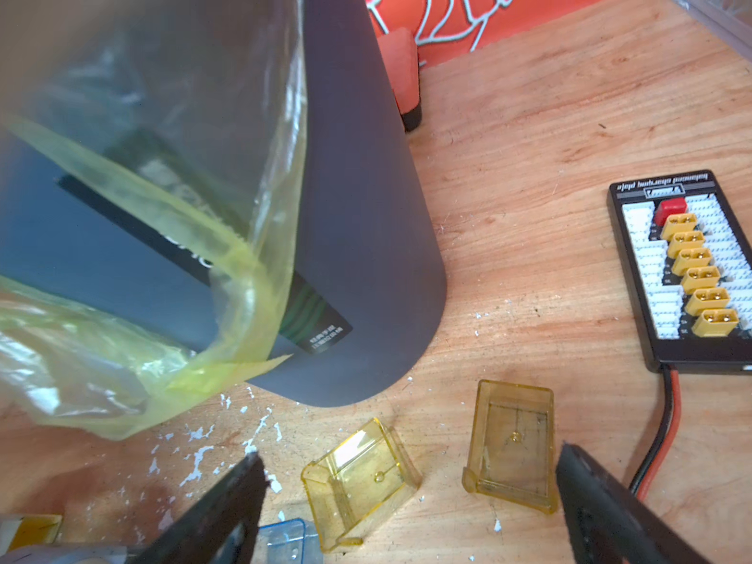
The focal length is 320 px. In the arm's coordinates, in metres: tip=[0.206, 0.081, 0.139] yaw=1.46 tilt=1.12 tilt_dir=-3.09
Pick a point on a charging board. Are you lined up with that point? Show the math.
Charging board: at (703, 268)
Going straight down, the gripper lands at: (484, 500)
Offset right in the picture: about 0.154 m
Offset up in the picture: about 0.109 m
Picture right, in the arm's axes = (cos(yaw), sin(yaw)) = (cos(1.46), sin(1.46)) = (0.111, 0.994)
Picture up, in the arm's axes = (-sin(yaw), cos(yaw)) = (-0.994, 0.111)
Move = offset right * picture right + offset up * picture up = 0.154 * (0.111, 0.994) + 0.109 * (-0.994, 0.111) = (-0.091, 0.165) m
Goal = tip + move = (0.206, 0.081) + (-0.091, 0.165) = (0.115, 0.246) m
Distance to move = sqrt((-0.091)^2 + 0.165^2) = 0.188 m
Lined up (within 0.02 m)? 0.188 >= 0.02, so no
